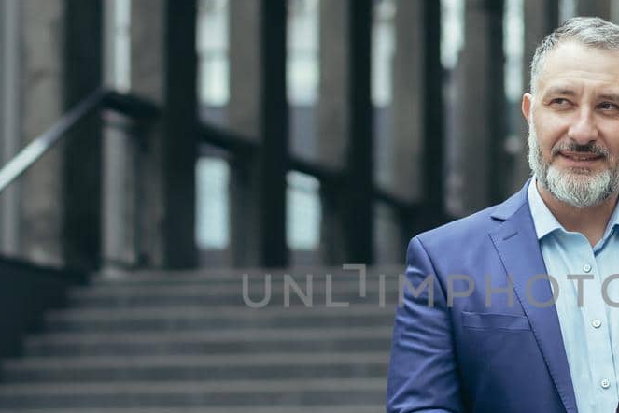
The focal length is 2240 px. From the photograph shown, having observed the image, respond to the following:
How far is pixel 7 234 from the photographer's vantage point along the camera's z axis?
20297 mm

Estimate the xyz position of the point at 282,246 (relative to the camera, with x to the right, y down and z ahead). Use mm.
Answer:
(-276, 407, 23050)

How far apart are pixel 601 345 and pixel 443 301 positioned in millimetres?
271

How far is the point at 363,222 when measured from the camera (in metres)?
25.4

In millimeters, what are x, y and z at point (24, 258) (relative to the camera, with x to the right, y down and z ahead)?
(-2314, 425, 18464)

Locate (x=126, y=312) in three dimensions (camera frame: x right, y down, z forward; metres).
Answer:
(-1.29, 0.75, 15.97)

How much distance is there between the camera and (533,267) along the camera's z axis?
146 inches

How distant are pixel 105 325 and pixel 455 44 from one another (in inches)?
2075

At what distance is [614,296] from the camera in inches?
145

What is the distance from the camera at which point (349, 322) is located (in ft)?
50.4

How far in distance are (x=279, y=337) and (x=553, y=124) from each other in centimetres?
1157

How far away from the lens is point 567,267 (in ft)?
12.2

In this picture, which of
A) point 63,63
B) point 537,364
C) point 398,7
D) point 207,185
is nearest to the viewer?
point 537,364

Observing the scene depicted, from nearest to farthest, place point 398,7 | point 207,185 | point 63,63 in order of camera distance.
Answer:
1. point 63,63
2. point 207,185
3. point 398,7

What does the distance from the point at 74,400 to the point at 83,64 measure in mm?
4628

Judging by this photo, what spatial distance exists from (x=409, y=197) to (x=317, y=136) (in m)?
1.78

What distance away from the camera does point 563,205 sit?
3727mm

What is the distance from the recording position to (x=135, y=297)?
16367 millimetres

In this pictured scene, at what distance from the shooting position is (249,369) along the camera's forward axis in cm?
1466

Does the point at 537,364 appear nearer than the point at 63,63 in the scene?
Yes

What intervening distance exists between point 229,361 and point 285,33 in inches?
329

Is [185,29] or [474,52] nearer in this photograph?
[185,29]
